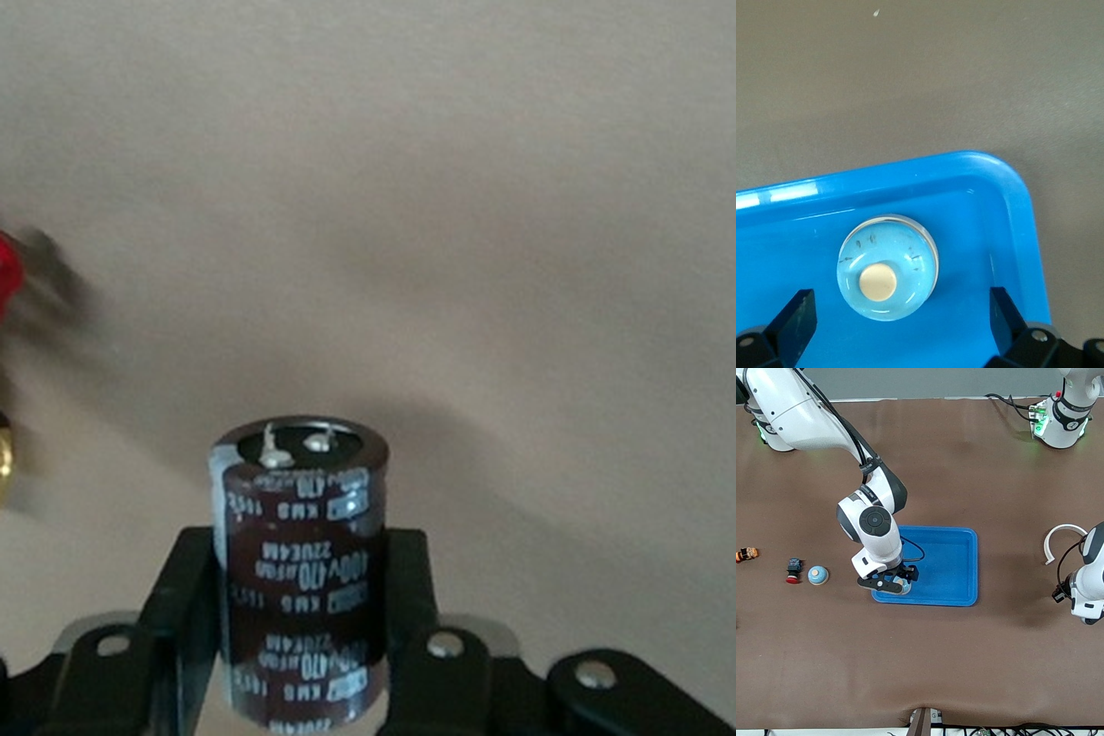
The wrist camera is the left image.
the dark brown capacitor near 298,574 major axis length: 5 centimetres
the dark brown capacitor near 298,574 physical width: 3 centimetres
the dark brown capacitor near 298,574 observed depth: 14 centimetres
